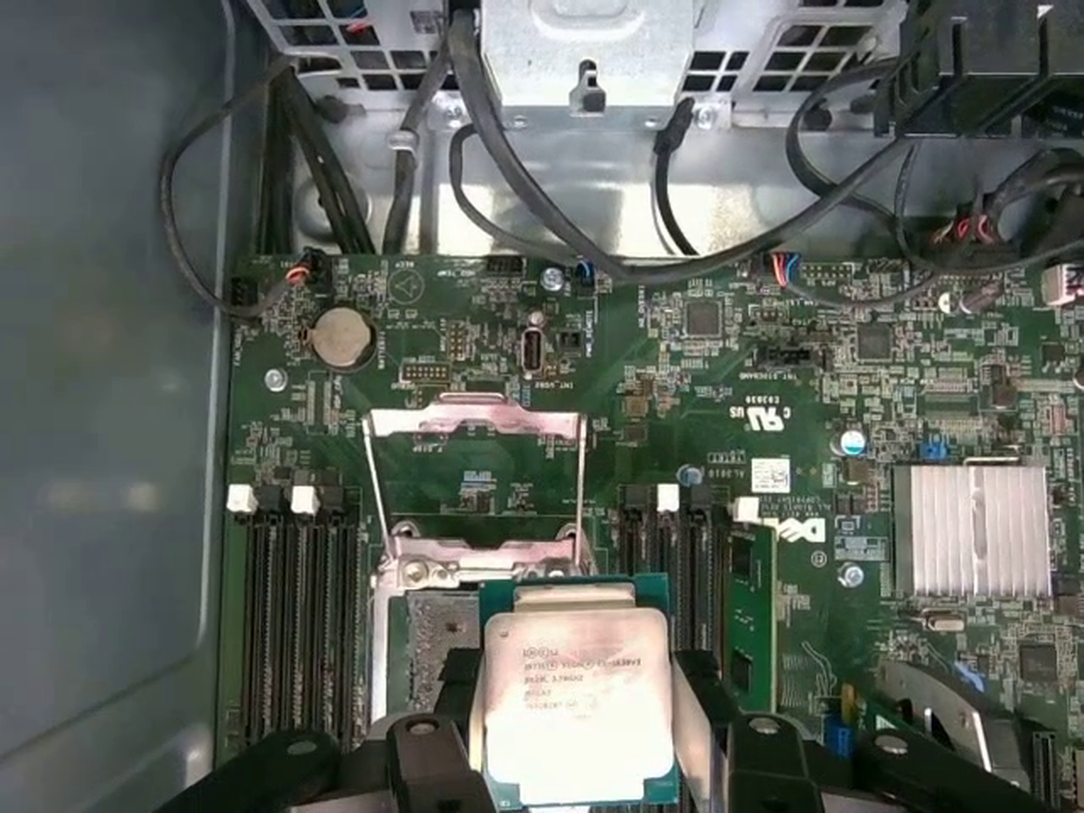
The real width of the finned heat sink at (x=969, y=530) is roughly 1.8 inches.
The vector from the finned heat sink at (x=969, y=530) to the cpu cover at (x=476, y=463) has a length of 6.3 inches.
